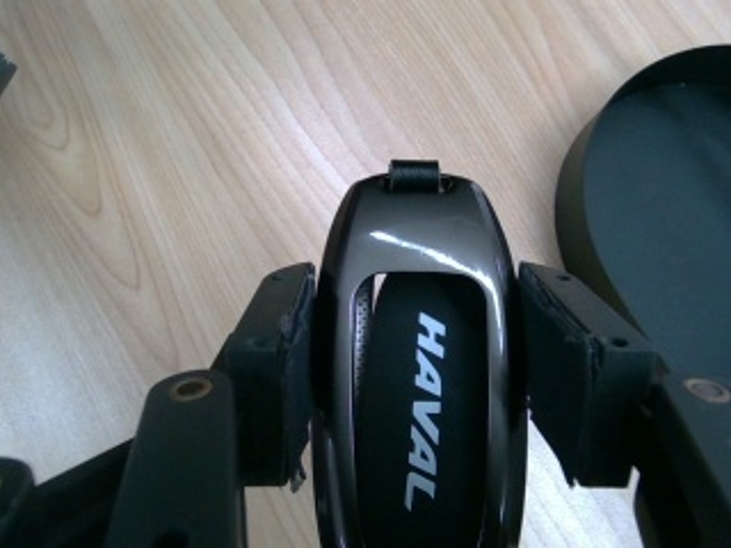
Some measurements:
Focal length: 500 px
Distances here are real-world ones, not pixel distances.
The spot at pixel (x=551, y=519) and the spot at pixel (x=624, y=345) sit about 0.166 metres from each other.
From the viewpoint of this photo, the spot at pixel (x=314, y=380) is 0.090 metres away.
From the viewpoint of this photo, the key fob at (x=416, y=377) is 0.086 metres away.
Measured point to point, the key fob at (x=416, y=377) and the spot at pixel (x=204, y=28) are 0.230 metres apart.
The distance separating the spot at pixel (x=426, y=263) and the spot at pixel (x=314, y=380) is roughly 0.029 metres.
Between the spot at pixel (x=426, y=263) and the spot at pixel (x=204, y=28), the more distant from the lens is the spot at pixel (x=204, y=28).
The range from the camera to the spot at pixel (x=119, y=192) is 0.226 metres.
